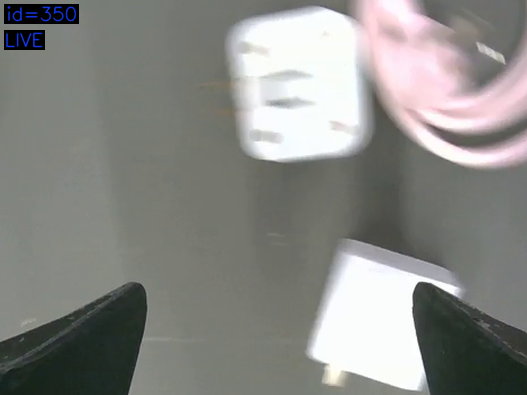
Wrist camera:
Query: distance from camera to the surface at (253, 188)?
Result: Close to 235 mm.
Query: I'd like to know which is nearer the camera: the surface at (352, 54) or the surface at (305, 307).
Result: Looks like the surface at (352, 54).
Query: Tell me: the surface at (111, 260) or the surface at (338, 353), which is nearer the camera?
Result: Going with the surface at (338, 353).
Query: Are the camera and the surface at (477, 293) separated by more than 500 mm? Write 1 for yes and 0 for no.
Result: 0
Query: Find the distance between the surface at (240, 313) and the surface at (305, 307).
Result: I get 37 mm.
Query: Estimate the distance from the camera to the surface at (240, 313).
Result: That's 246 mm.
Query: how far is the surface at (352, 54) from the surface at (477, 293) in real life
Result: 132 mm
